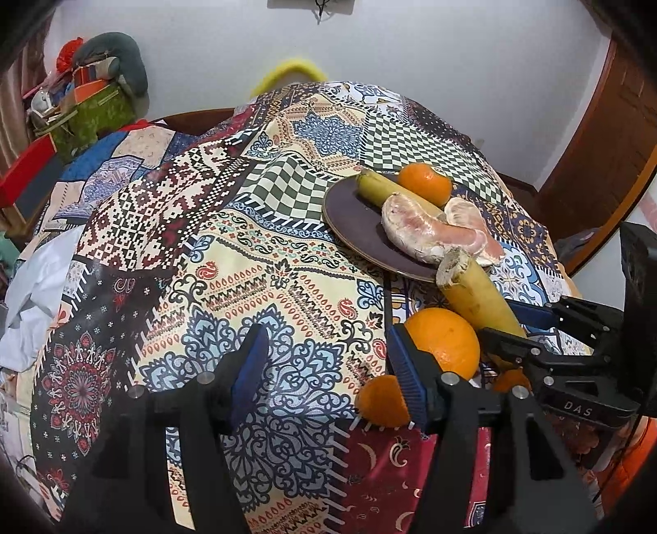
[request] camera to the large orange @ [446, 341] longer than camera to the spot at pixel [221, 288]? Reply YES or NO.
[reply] NO.
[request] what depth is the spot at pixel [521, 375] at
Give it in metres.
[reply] About 0.14 m.
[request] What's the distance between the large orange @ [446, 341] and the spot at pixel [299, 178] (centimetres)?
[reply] About 23 cm.
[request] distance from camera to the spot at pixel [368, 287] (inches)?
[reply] About 8 in.
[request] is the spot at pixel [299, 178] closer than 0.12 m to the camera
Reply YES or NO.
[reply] NO.
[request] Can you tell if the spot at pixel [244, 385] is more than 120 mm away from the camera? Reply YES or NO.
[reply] NO.
